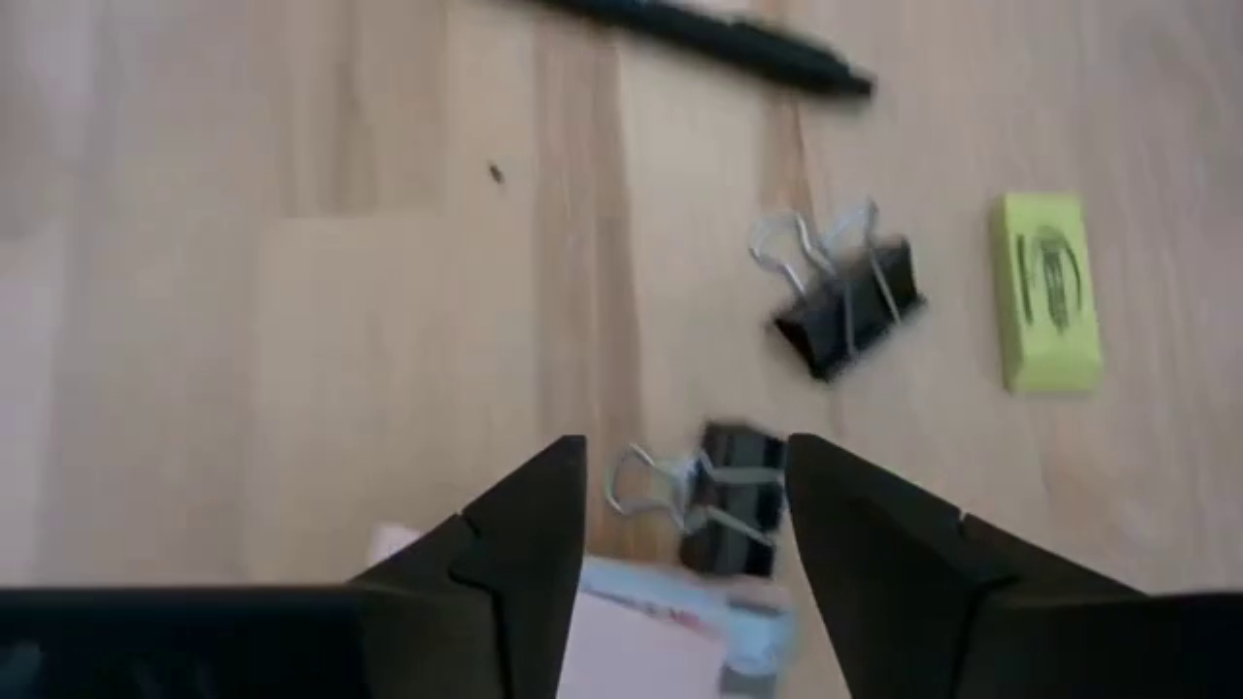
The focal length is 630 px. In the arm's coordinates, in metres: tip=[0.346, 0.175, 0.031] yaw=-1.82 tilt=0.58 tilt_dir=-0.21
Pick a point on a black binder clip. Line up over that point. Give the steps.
Black binder clip: at (709, 499)
Where the gripper would land: (673, 468)
Error right in the picture ≈ 0.008 m
Error up in the picture ≈ -0.007 m
Picture right, in the arm's axes = (cos(yaw), sin(yaw)) = (cos(-1.82), sin(-1.82)) = (-0.247, -0.969)
Picture up, in the arm's axes = (-sin(yaw), cos(yaw)) = (0.969, -0.247)
Move = error right * picture right + error up * picture up = 0.008 * (-0.247, -0.969) + (-0.007) * (0.969, -0.247) = (-0.009, -0.006) m
Goal = tip + move = (0.346, 0.175) + (-0.009, -0.006) = (0.337, 0.169) m
Length of the move = sqrt((-0.009)^2 + (-0.006)^2) = 0.011 m
Lined up before the move (within 0.02 m)? 0.011 < 0.02, so yes
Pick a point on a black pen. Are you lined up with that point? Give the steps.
Black pen: at (719, 39)
Where the gripper would land: (673, 468)
Error right in the picture ≈ 0.014 m
Error up in the picture ≈ 0.111 m
Picture right, in the arm's axes = (cos(yaw), sin(yaw)) = (cos(-1.82), sin(-1.82)) = (-0.247, -0.969)
Picture up, in the arm's axes = (-sin(yaw), cos(yaw)) = (0.969, -0.247)
Move = error right * picture right + error up * picture up = 0.014 * (-0.247, -0.969) + 0.111 * (0.969, -0.247) = (0.104, -0.041) m
Goal = tip + move = (0.346, 0.175) + (0.104, -0.041) = (0.450, 0.134) m
Length of the move = sqrt(0.104^2 + (-0.041)^2) = 0.112 m
Lined up (within 0.02 m)? 0.112 >= 0.02, so no
